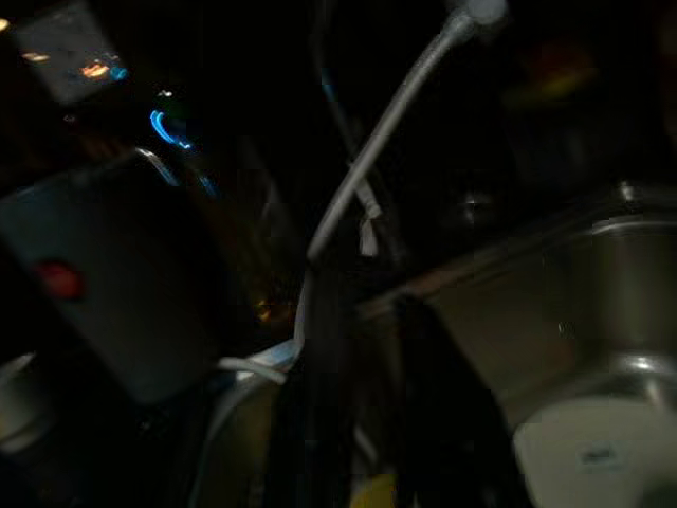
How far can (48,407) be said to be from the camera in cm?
49.5

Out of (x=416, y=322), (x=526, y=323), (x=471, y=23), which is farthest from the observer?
(x=526, y=323)

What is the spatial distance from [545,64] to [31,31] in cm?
54.9

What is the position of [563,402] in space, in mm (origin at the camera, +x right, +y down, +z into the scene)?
(251, 180, 480)

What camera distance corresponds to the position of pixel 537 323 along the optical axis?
473 millimetres

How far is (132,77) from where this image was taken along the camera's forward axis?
0.475 meters

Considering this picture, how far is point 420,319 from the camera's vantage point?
8.5 cm

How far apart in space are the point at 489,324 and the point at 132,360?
0.374 meters

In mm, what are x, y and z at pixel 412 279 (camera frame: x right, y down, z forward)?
(79, 40, 471)

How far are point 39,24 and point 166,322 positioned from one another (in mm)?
342

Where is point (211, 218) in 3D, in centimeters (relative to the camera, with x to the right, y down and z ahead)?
(-14.1, -2.7, 46.7)

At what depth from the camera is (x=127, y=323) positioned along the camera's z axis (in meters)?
0.410

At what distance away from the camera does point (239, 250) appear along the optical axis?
18.98 inches

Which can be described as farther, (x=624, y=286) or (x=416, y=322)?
(x=624, y=286)

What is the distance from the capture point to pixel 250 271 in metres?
0.493

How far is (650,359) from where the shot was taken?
454mm

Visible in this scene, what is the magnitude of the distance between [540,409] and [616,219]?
8.85 inches

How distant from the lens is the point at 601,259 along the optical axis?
0.441 m

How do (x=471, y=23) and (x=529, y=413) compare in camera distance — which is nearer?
(x=471, y=23)

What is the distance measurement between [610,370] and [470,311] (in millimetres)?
175

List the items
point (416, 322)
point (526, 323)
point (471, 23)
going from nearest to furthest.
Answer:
1. point (416, 322)
2. point (471, 23)
3. point (526, 323)

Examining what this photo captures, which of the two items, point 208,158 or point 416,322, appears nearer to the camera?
point 416,322

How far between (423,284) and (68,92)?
0.445 m
